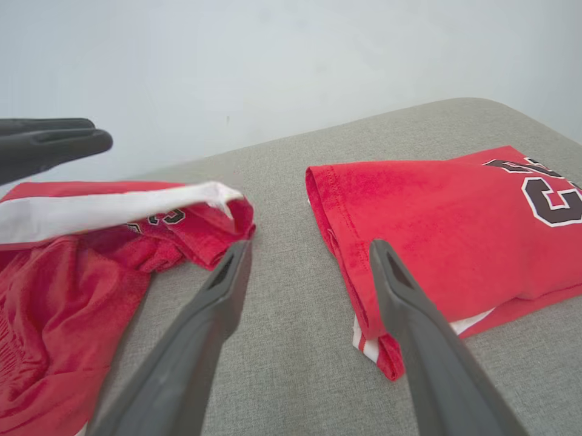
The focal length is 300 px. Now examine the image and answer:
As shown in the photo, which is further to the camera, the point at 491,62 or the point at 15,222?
the point at 491,62

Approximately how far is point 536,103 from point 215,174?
0.675m

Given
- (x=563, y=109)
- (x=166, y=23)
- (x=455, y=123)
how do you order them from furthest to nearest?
(x=563, y=109)
(x=166, y=23)
(x=455, y=123)

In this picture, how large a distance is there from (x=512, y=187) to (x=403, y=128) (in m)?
0.198

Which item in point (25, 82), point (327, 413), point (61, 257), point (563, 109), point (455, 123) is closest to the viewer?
point (327, 413)

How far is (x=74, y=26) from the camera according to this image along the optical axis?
18.31 inches

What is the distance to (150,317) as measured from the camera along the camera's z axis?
0.231 meters

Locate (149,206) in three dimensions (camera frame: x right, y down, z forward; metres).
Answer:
(-0.096, -0.008, 0.210)

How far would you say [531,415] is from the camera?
0.457 ft

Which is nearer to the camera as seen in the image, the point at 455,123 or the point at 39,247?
the point at 39,247

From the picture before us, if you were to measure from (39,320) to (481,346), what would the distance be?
28.1cm

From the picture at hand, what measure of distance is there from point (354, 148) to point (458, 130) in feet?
0.424

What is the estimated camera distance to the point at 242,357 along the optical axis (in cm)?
19.4

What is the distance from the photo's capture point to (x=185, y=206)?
0.699 feet

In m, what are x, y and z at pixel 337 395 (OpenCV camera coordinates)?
(0.027, 0.102, 0.169)

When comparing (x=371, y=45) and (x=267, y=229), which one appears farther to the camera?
(x=371, y=45)

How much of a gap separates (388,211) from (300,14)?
0.417 m

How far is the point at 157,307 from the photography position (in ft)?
0.770

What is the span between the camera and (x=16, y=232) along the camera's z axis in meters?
0.236

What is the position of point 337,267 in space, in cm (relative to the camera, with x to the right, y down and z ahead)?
(3.6, 3.8, 22.3)

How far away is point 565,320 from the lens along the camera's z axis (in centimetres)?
16.2

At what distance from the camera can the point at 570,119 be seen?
599mm

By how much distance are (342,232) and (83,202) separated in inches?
7.21
